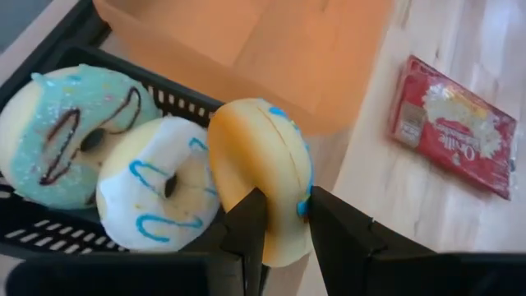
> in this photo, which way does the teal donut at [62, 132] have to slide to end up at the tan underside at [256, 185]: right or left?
Right.
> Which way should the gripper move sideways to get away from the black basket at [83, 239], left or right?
Right.
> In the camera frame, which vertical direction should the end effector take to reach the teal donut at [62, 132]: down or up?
Up.
